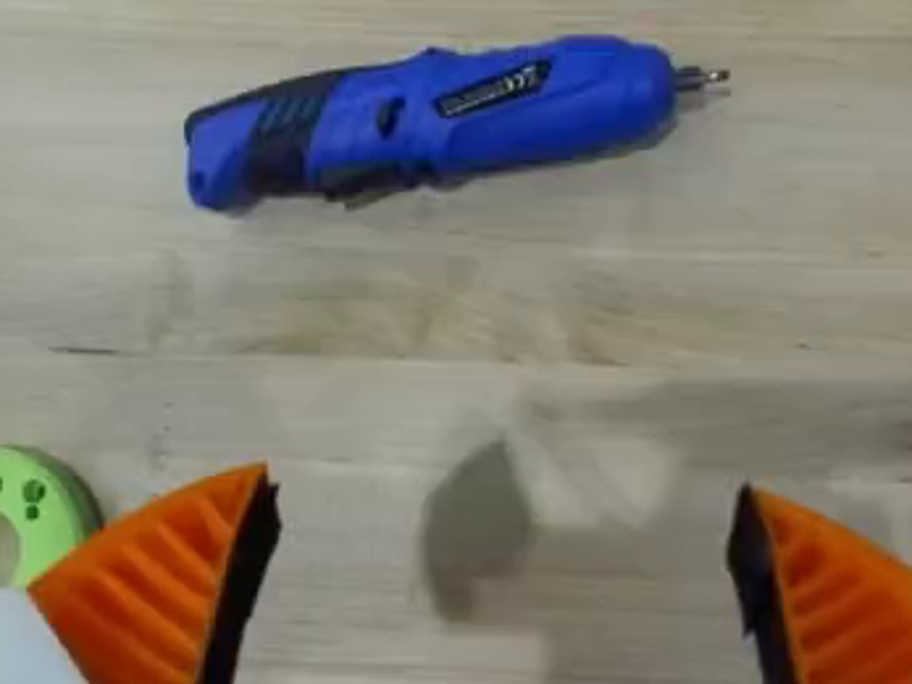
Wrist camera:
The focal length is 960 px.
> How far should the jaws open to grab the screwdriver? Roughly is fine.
Looks like 52 millimetres.
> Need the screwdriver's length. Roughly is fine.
It measures roughly 224 millimetres.
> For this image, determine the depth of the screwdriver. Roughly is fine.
387 millimetres.
